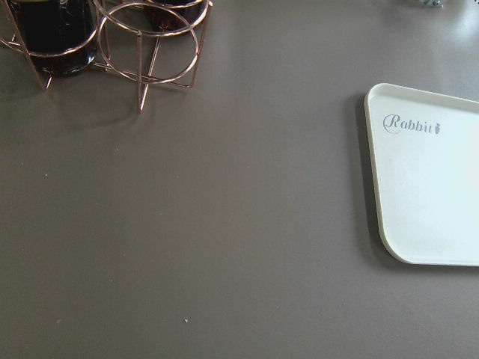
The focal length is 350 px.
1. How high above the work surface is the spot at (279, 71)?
Relative to the work surface, the height of the spot at (279, 71) is 0.0 cm.
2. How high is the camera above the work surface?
The lens's height over the work surface is 32.4 cm.
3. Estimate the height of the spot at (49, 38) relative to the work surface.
Relative to the work surface, the height of the spot at (49, 38) is 6.1 cm.
